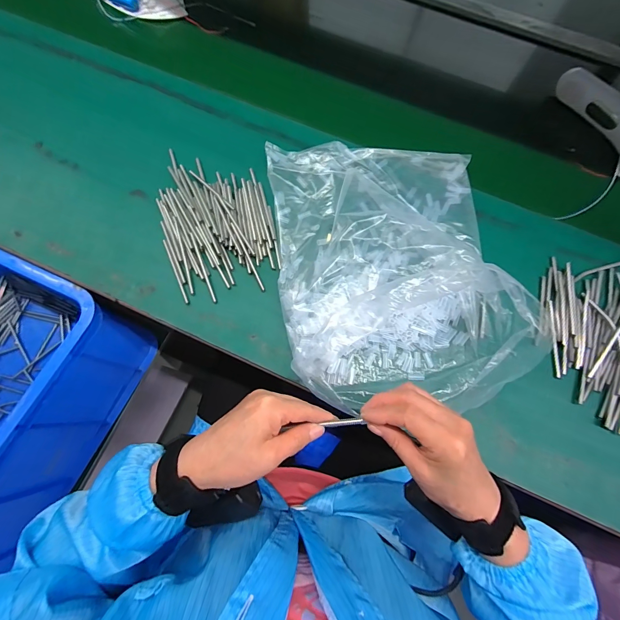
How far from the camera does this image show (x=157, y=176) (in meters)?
0.49

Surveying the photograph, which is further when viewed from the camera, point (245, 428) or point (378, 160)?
point (378, 160)

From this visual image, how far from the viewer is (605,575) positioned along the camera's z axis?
583mm

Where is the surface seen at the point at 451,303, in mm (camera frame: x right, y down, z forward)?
(194, -8, 438)

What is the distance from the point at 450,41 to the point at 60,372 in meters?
1.96

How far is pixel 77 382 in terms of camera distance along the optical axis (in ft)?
1.63

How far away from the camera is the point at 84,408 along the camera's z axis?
547 mm

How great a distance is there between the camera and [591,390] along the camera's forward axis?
1.387 ft

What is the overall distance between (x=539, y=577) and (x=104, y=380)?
0.64 m

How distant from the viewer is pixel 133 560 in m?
0.26

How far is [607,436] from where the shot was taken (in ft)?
1.34

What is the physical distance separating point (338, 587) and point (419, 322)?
290mm

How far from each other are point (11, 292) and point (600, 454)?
3.507 ft

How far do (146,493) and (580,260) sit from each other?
627 millimetres

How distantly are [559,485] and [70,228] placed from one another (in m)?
0.74

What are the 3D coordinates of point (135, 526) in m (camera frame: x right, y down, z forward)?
(-0.139, 0.172, 0.255)

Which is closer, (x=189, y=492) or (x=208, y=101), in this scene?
(x=189, y=492)

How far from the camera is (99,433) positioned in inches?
24.27

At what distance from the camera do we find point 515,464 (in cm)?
39.7

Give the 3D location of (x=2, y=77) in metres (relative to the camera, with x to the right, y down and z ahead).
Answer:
(-0.524, -0.395, 0.545)

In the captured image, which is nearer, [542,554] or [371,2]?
[542,554]

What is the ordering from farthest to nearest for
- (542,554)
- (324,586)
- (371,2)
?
(371,2), (542,554), (324,586)

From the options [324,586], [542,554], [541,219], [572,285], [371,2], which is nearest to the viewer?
[324,586]
